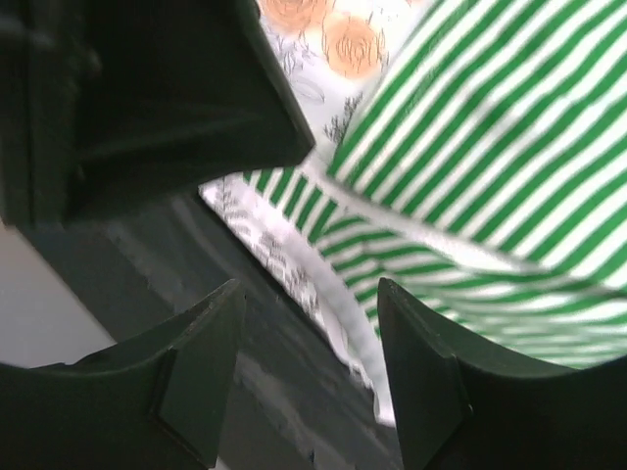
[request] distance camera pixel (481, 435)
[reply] From the viewpoint of this photo, pixel (481, 435) is 2.4 inches away.
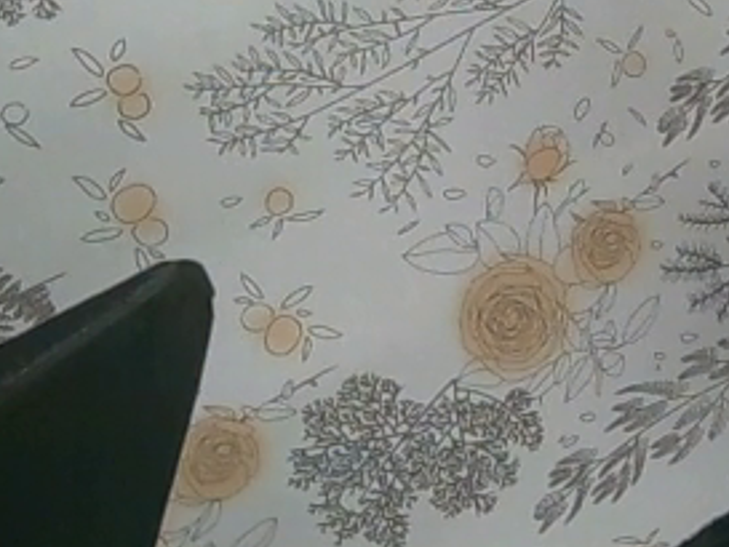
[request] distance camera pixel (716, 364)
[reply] From the viewpoint of this photo, pixel (716, 364) is 14.9 inches away.
